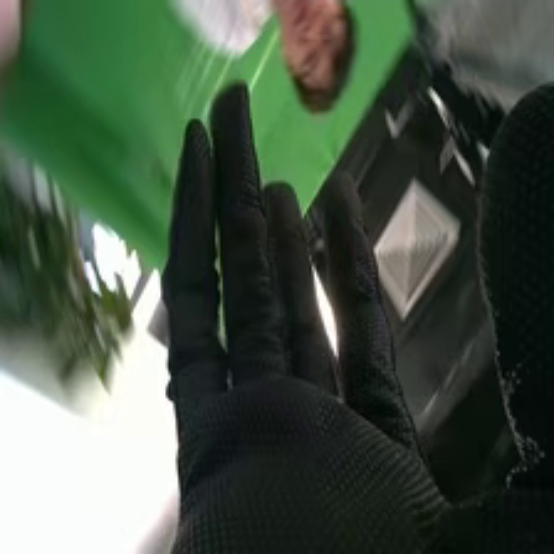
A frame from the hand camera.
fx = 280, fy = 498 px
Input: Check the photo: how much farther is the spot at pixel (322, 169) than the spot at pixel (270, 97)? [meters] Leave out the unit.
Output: 0.19
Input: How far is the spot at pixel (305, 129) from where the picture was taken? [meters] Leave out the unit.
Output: 1.28
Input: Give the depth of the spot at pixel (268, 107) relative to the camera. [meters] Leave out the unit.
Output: 1.19
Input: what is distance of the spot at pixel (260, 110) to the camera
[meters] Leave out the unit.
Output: 1.18
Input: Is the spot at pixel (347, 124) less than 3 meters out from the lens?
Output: yes
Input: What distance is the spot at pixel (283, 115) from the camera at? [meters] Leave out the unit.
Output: 1.22
